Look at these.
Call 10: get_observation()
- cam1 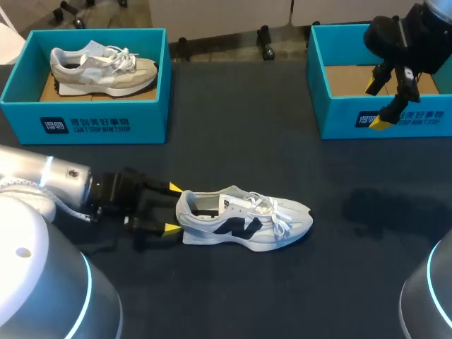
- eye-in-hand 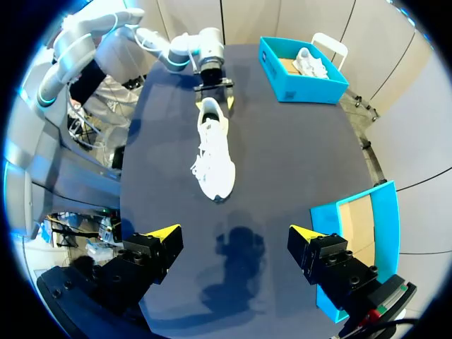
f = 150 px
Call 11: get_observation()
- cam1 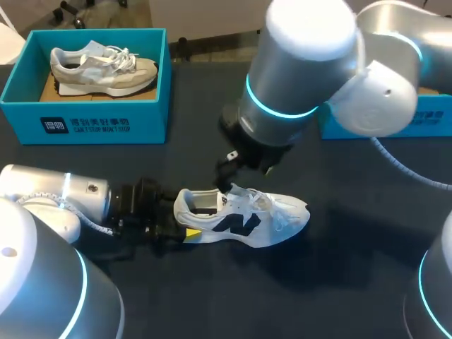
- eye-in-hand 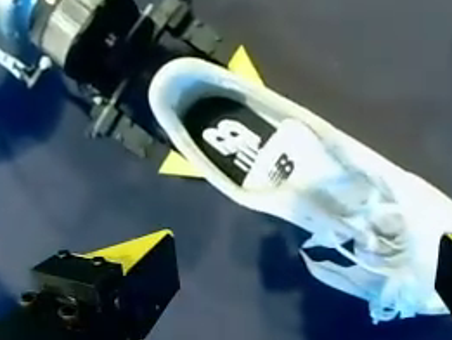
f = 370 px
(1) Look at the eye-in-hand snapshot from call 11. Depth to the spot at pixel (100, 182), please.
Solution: 355 mm.
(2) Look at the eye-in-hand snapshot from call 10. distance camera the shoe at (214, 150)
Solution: 370 mm.
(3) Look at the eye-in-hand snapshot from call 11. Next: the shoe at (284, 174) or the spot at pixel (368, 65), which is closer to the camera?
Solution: The shoe at (284, 174).
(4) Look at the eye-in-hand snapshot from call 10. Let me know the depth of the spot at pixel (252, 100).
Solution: 523 mm.
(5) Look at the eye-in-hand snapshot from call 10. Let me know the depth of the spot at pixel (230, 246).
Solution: 382 mm.
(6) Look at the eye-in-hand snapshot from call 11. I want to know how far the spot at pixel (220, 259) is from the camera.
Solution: 319 mm.
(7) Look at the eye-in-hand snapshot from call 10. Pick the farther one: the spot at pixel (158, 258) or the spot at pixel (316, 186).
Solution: The spot at pixel (316, 186).
